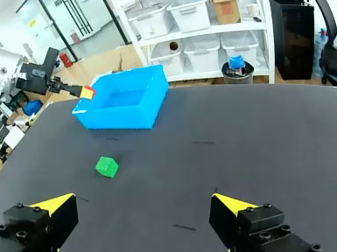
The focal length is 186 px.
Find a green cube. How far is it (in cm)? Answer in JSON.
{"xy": [106, 164], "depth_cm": 35.7}
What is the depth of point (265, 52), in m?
1.260
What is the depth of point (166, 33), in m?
1.323
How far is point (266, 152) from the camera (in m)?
0.272
